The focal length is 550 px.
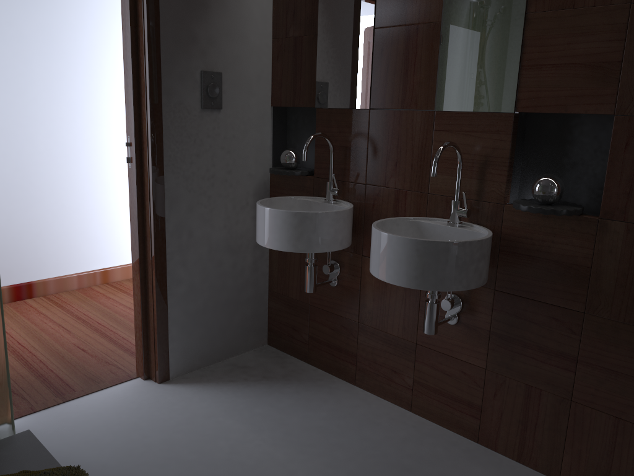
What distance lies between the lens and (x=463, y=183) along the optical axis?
80.8 inches

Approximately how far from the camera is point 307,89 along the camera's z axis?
8.34 ft

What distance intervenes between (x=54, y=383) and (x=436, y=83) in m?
2.11

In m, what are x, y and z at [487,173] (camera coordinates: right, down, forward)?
(0.62, -0.23, 1.98)

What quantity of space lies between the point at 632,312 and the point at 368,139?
1.18 metres

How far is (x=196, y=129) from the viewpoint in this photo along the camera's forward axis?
2.45 metres

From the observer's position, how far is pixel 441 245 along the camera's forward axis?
1.73 m

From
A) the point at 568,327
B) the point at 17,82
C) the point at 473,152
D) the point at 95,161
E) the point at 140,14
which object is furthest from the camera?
the point at 95,161

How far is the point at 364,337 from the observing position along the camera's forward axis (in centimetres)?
250

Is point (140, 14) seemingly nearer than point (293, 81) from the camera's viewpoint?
Yes

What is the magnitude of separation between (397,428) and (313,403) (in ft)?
1.27

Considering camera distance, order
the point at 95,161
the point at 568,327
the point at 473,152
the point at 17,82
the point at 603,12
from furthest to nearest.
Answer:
the point at 95,161, the point at 17,82, the point at 473,152, the point at 568,327, the point at 603,12

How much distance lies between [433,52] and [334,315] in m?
1.25

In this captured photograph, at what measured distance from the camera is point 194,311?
2616mm

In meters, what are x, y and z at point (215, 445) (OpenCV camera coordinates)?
(-0.39, 0.79, 2.09)

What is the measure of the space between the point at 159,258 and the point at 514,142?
5.04 feet

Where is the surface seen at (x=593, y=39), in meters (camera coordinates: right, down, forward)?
(0.85, -0.61, 1.68)

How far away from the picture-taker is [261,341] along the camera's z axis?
297 cm

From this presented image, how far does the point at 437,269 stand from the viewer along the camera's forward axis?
1.75 meters

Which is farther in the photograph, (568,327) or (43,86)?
(43,86)

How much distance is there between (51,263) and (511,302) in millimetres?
2986

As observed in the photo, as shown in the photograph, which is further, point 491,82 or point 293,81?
point 293,81

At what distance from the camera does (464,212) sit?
6.54ft
